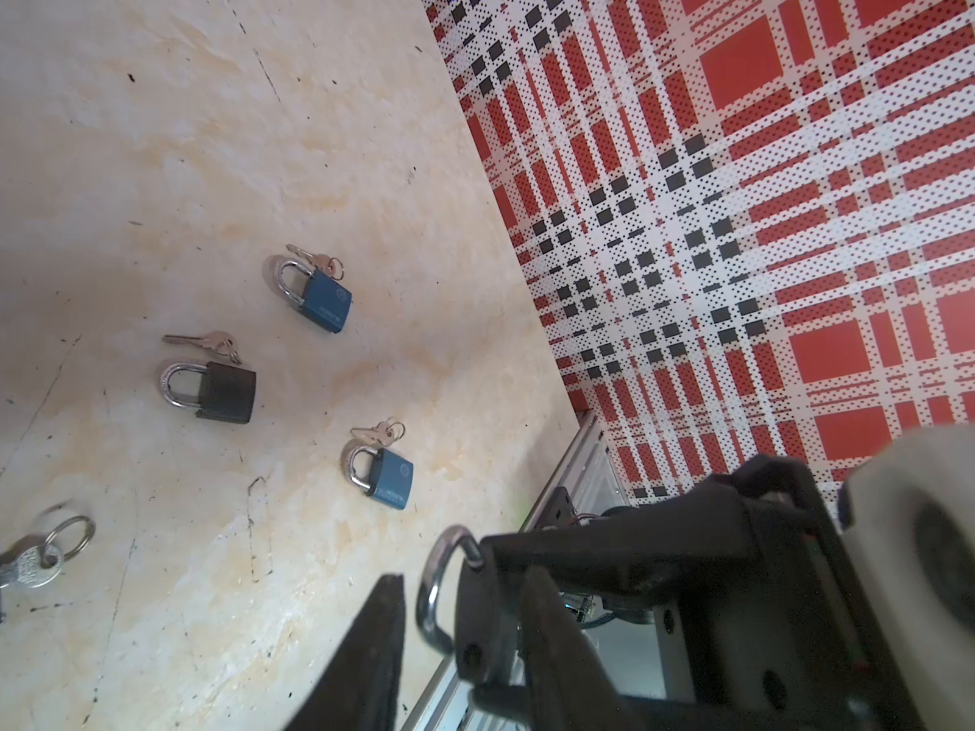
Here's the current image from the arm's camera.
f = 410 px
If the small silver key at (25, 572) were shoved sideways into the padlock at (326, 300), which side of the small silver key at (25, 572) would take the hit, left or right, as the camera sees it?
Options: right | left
right
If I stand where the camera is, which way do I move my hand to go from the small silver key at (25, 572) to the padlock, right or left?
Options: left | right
right
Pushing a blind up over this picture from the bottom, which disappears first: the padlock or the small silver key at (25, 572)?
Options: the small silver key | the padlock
the small silver key
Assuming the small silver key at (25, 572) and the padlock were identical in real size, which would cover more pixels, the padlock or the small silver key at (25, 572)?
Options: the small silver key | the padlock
the small silver key
